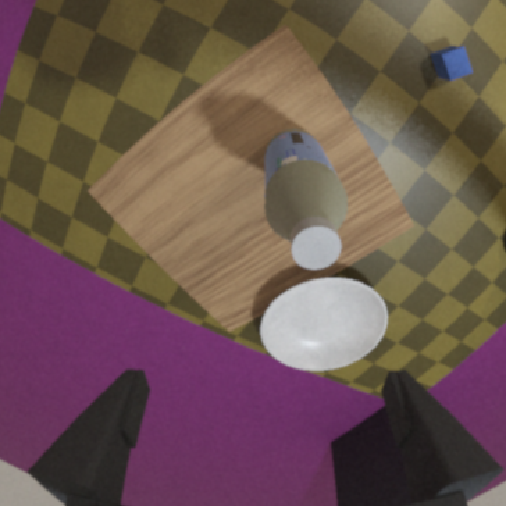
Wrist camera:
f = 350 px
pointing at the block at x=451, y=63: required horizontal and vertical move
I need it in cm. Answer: right 19.2 cm / up 11.5 cm
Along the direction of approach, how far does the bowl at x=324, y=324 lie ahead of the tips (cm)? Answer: 29.8 cm
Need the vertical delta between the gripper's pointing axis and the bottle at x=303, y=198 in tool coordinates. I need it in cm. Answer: up 1.1 cm
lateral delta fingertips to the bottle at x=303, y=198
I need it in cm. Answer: right 2.6 cm
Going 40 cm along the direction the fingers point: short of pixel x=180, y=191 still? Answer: no
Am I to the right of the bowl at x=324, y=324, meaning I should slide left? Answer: no
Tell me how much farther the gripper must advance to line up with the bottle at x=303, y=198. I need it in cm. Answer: 13.8 cm
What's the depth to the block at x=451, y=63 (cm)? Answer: 28.8 cm
